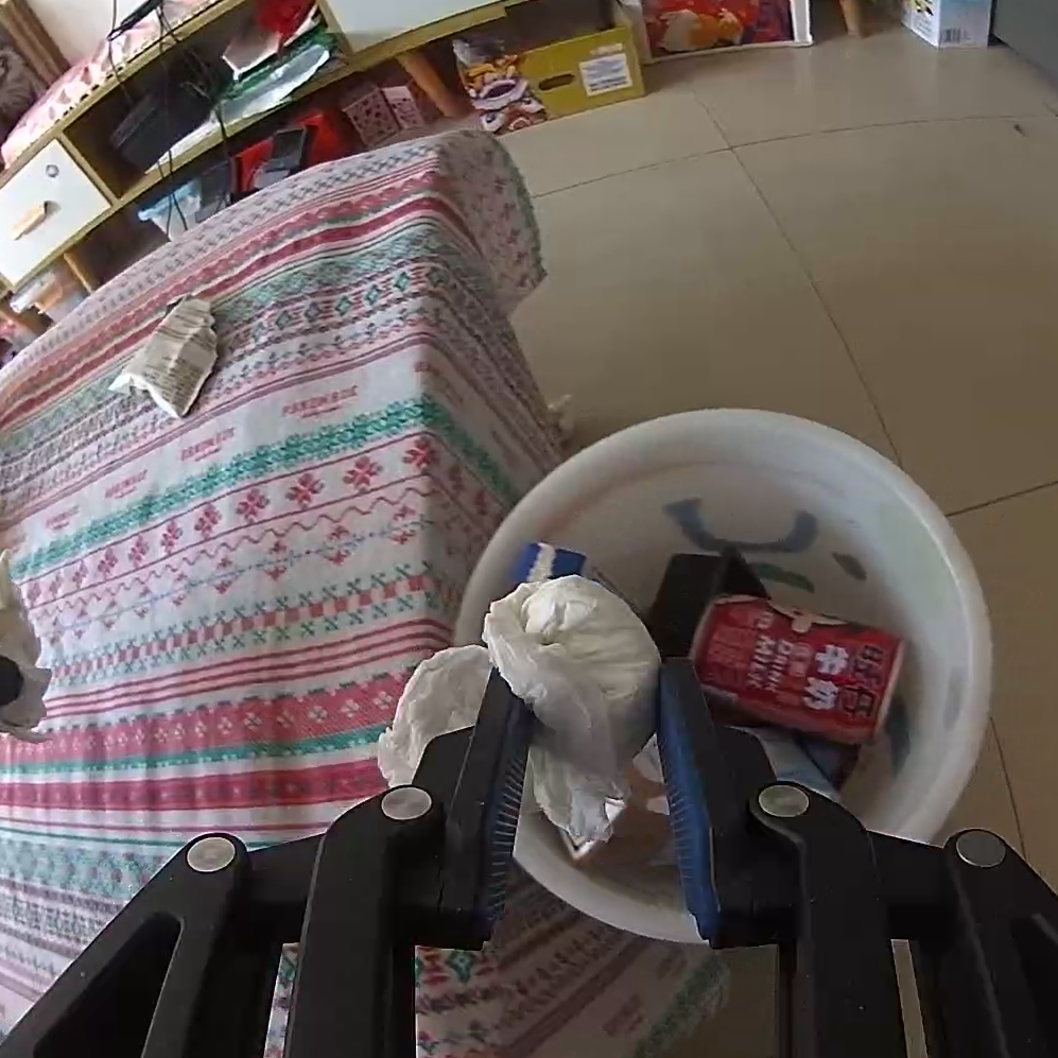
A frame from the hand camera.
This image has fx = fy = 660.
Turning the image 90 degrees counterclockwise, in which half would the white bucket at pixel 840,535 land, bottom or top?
top
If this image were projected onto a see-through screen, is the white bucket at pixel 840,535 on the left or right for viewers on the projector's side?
right
